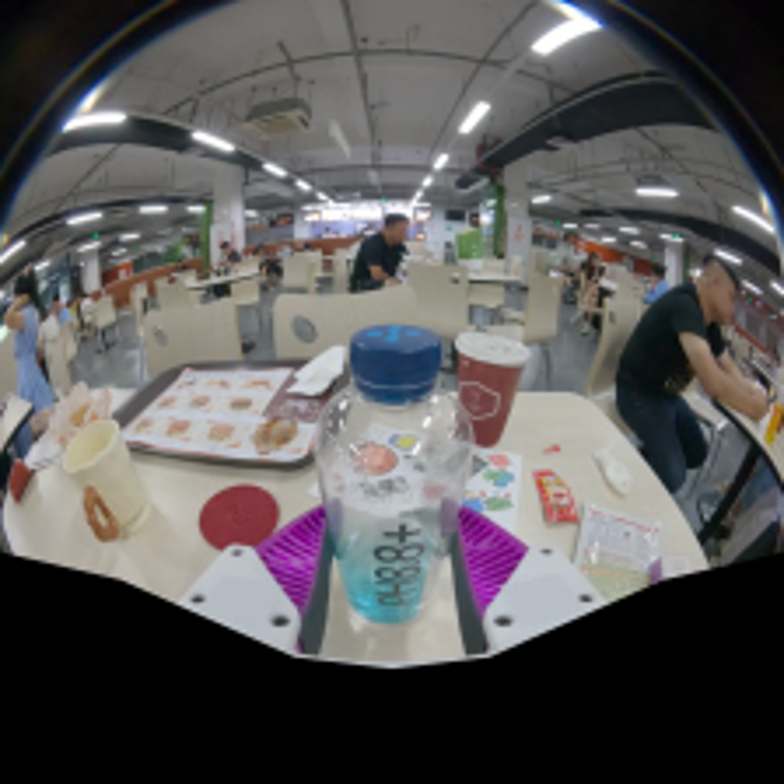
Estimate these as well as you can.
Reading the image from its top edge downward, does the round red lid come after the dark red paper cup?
yes
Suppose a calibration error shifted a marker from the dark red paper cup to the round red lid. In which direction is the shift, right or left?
left
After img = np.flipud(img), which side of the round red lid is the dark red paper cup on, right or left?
right
